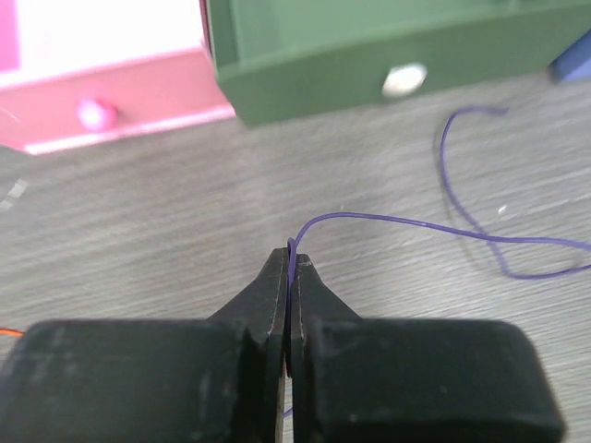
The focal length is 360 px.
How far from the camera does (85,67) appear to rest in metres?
0.160

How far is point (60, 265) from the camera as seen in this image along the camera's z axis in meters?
0.229

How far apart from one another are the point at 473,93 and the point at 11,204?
30.4cm

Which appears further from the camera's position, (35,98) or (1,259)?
(1,259)

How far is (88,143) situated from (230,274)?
0.426 ft

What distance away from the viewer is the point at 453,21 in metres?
0.152

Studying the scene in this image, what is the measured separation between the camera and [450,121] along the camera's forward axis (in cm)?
21.7

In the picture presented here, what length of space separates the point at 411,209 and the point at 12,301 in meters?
0.257

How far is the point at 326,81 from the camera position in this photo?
184mm

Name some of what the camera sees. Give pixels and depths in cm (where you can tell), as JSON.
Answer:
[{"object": "green plastic box", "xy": [388, 51], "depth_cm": 16.5}, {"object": "single dark purple strand", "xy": [416, 221]}]

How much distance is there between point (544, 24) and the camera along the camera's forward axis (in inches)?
6.46

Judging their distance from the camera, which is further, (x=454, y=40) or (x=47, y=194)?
(x=47, y=194)

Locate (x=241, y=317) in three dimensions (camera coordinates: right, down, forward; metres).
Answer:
(-0.013, 0.022, 0.082)

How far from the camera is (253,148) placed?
226mm

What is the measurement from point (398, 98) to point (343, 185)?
6.3 centimetres

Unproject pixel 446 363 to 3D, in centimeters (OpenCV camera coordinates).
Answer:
(1.3, 1.3, 3.2)

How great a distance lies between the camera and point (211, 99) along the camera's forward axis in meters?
0.208

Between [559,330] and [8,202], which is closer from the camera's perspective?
[559,330]
